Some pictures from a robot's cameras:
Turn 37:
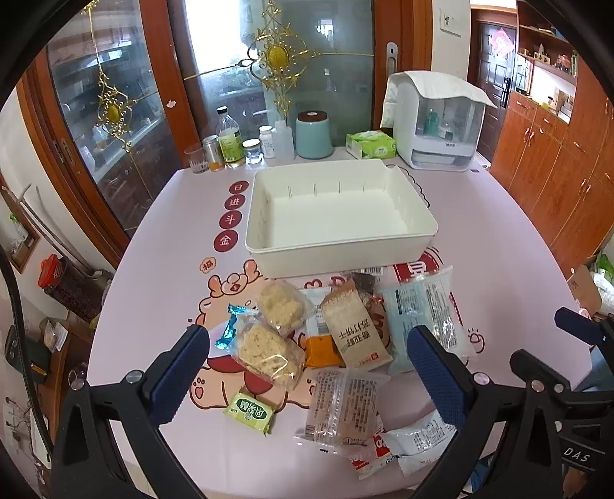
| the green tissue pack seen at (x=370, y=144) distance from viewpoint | 471mm. |
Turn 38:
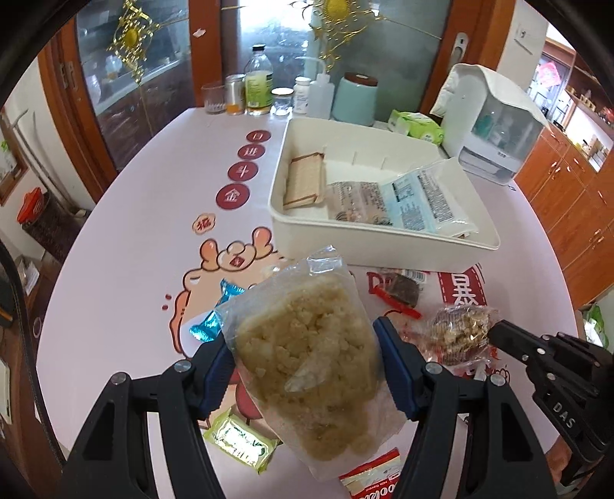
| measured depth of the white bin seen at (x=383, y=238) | 248mm. |
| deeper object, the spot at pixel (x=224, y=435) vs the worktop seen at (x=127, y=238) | The worktop seen at (x=127, y=238). |
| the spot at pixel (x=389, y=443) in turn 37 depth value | 174mm. |
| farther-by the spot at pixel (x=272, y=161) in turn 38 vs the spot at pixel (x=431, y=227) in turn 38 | 140mm. |
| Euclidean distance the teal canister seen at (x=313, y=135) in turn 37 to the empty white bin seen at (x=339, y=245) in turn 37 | 369mm. |
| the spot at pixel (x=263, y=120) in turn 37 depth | 579mm. |
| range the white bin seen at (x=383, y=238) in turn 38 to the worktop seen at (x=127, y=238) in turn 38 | 375mm. |
